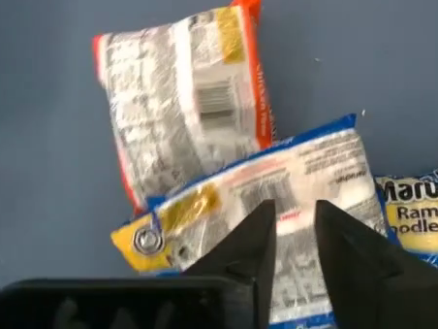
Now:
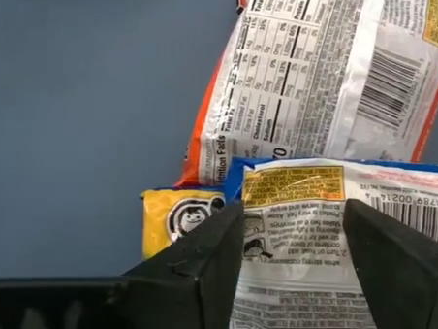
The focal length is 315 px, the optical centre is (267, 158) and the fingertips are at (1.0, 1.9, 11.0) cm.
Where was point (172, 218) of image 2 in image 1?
[135, 244]
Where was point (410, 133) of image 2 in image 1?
[246, 123]
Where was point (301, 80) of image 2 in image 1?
[161, 128]
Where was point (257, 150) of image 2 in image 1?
[162, 179]
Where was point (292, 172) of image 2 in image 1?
[184, 201]
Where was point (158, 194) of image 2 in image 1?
[119, 233]
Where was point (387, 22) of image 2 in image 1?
[197, 65]
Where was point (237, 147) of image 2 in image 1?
[150, 182]
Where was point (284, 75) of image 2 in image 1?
[150, 129]
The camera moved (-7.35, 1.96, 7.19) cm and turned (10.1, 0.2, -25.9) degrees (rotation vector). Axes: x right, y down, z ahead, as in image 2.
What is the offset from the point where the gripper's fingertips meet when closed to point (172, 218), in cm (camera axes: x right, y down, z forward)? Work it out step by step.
In image 1: (135, 244)
Lens distortion: small
Corrected for the turn = (135, 244) rotated by (-10.1, -0.2, 25.9) degrees = (89, 233)
Parallax in x = 89 − 172 = -83 px
Pixels from centre = 89 − 267 = -178 px
Depth = (focal length × move right − pixels from centre × move ahead) ÷ parallax = (315 × (-7.35) − (-178) × 7.19) ÷ (-83) = (-2315.25 − (-1279.82)) ÷ (-83) = -1035.43 ÷ (-83) = 12.5 cm
Right of the camera = (x − centre x) × depth ÷ focal length = (172 − 267) × 12.5 ÷ 315 = -3.8 cm
Down from the camera = (y − centre y) × depth ÷ focal length = (218 − 158) × 12.5 ÷ 315 = 2.4 cm
Offset = (right, down, depth) − fingertips = (-3.8, 2.4, 12.5) − (1.0, 1.9, 11.0) = (-4.8, 0.5, 1.5) cm
Would closing now pinch that exact spot? maybe
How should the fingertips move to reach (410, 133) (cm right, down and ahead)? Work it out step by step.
In image 1: (246, 123)
Lens distortion: small
Corrected for the turn = (246, 123) rotated by (-10.1, -0.2, 25.9) degrees = (250, 171)
Parallax in x = 250 − 410 = -160 px
Pixels from centre = 250 − 267 = -17 px
Depth = (focal length × move right − pixels from centre × move ahead) ÷ parallax = (315 × (-7.35) − (-17) × 7.19) ÷ (-160) = (-2315.25 − (-122.23)) ÷ (-160) = -2193.02 ÷ (-160) = 13.7 cm
Right of the camera = (x − centre x) × depth ÷ focal length = (410 − 267) × 13.7 ÷ 315 = 6.2 cm
Down from the camera = (y − centre y) × depth ÷ focal length = (133 − 158) × 13.7 ÷ 315 = -1.1 cm
Offset = (right, down, depth) − fingertips = (6.2, -1.1, 13.7) − (1.0, 1.9, 11.0) = (5.2, -3.0, 2.7) cm
Would closing now pinch that exact spot? no
